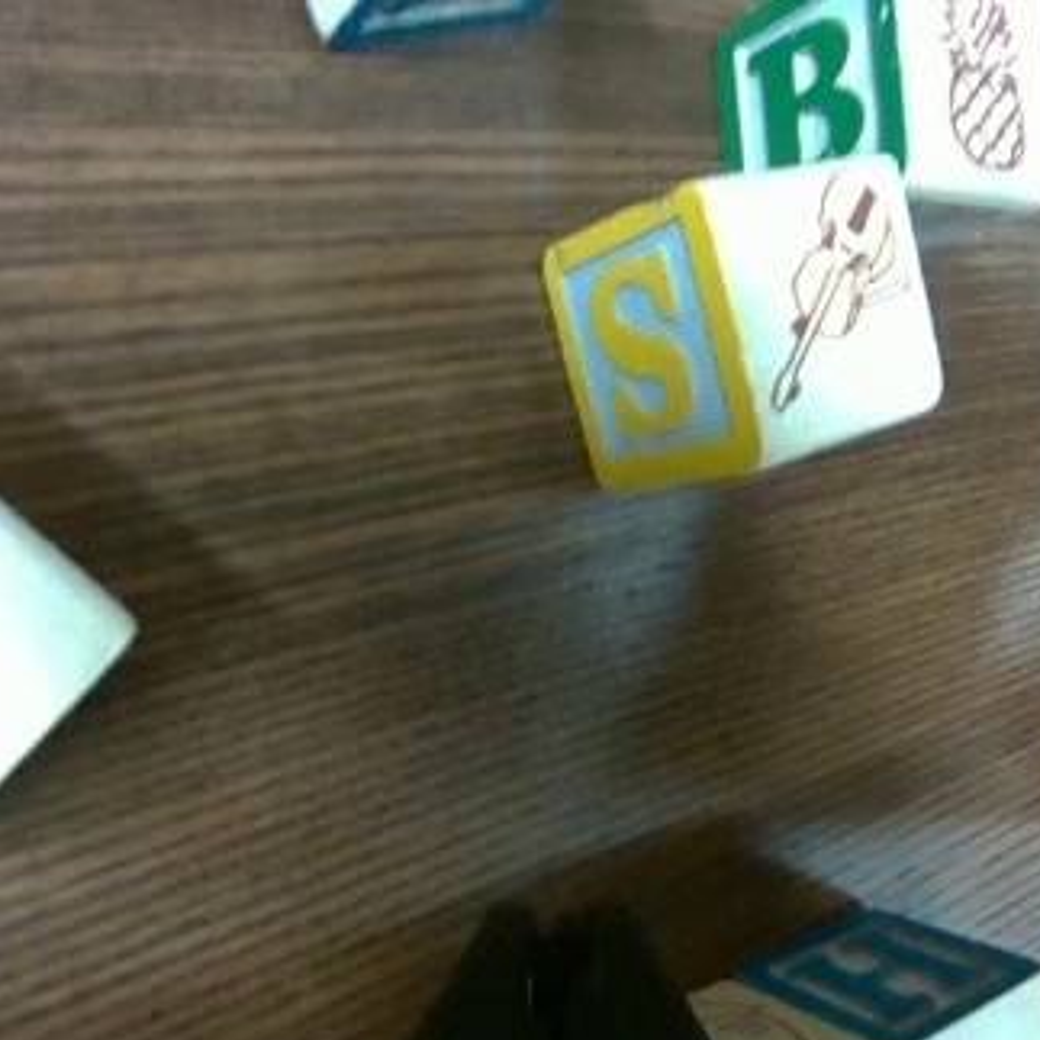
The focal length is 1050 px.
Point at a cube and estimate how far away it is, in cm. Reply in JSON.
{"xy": [738, 294], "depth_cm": 10.3}
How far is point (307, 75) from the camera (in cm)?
11.0
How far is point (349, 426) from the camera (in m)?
0.113
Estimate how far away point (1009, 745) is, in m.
0.177
